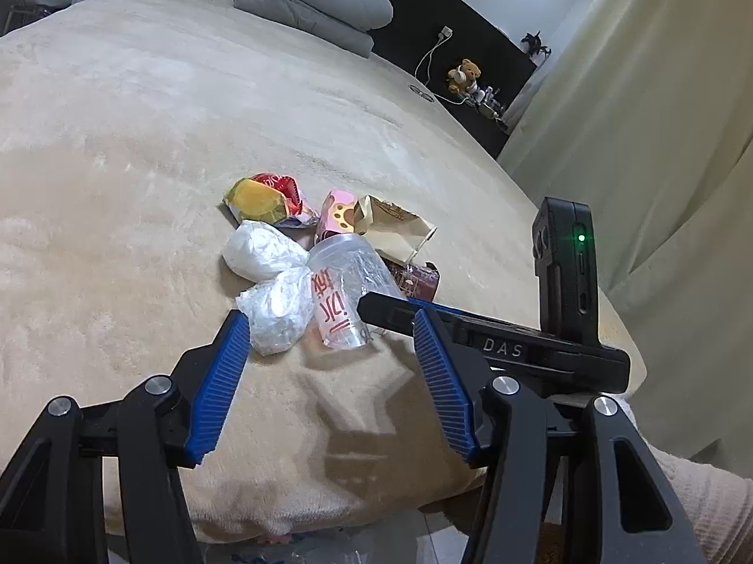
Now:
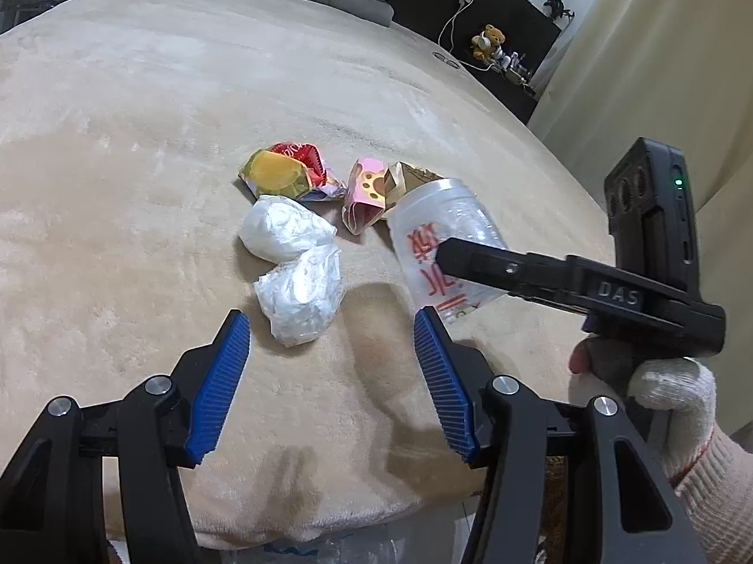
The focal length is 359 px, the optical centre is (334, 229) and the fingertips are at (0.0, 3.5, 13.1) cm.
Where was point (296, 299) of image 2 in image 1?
[273, 313]
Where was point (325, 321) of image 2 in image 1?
[297, 333]
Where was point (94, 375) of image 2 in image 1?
[93, 371]
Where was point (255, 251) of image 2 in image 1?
[237, 271]
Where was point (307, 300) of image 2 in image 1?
[282, 314]
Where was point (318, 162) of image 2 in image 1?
[295, 192]
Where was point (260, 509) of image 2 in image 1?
[237, 496]
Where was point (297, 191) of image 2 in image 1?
[275, 218]
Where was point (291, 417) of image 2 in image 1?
[266, 417]
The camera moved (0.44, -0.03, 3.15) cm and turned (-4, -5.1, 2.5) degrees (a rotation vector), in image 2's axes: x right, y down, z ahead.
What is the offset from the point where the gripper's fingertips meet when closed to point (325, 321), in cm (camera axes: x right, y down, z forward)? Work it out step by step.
Match in image 1: (297, 333)
Lens distortion: too large to triangulate
Estimated depth ≈ 20.2 cm
Right of the camera = (x − centre x) × depth ÷ focal length = (325 − 334) × 20.2 ÷ 359 = -0.5 cm
Down from the camera = (y − centre y) × depth ÷ focal length = (321 − 229) × 20.2 ÷ 359 = 5.2 cm
From the fingertips = (right, down, depth) − fingertips = (-0.5, 5.2, 20.2) − (0.0, 3.5, 13.1) = (-0.5, 1.7, 7.1) cm
Between the fingers? no
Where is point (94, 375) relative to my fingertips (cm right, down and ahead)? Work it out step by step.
Match in image 1: (93, 371)
Lens distortion: noticeable, but triangulation still works here
Corrected for the turn = (93, 371) rotated by (4, 5.1, -2.5) degrees = (147, 345)
Parallax in x = 147 − 94 = 53 px
Pixels from centre = 147 − 334 = -187 px
Depth = (focal length × move right − pixels from centre × move ahead) ÷ parallax = (359 × 0.44 − (-187) × 3.15) ÷ 53 = (157.96 − (-589.05)) ÷ 53 = 747.01 ÷ 53 = 14.1 cm
Right of the camera ≈ -12.2 cm
Down from the camera ≈ 7.4 cm
From the fingertips = (right, down, depth) − fingertips = (-12.2, 7.4, 14.1) − (0.0, 3.5, 13.1) = (-12.2, 3.9, 1.0) cm
Between the fingers? no
